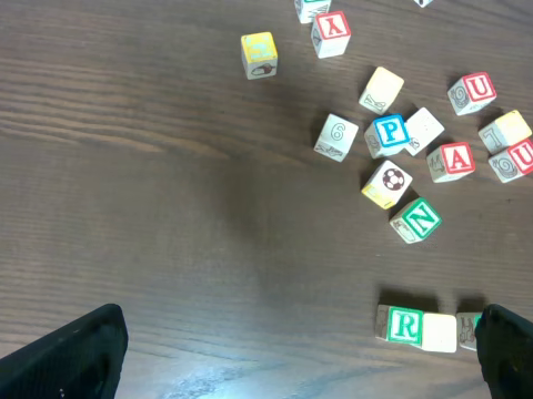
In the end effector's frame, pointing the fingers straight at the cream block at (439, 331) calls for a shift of 11.9 centimetres right and 16.0 centimetres down.
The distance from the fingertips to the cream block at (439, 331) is 25.0 centimetres.
